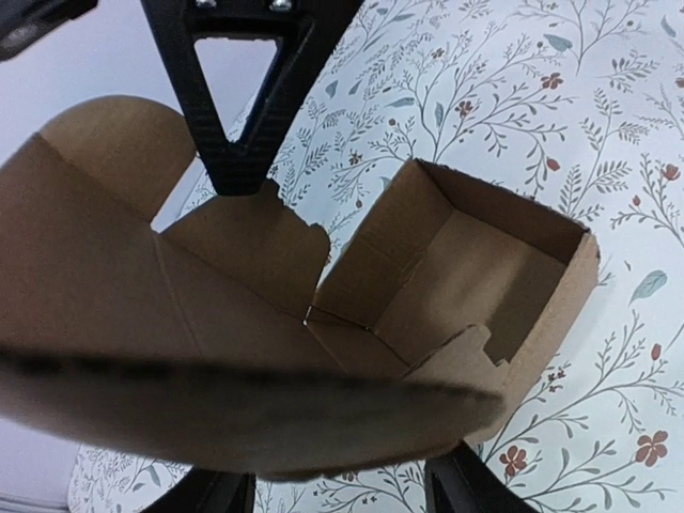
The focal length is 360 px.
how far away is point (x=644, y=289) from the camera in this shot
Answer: About 14.5 cm.
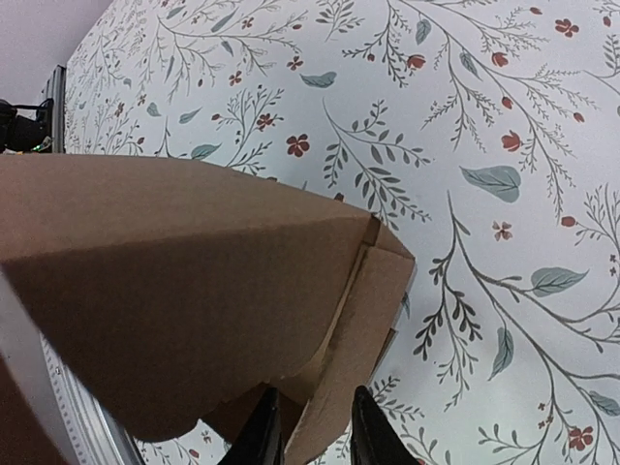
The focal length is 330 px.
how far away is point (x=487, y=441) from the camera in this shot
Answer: About 13.2 cm.
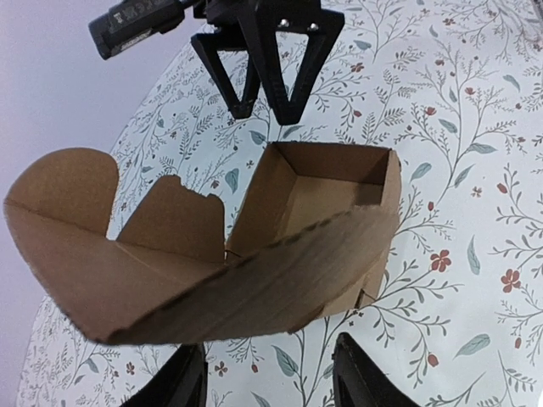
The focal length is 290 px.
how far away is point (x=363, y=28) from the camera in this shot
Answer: About 35.8 cm.
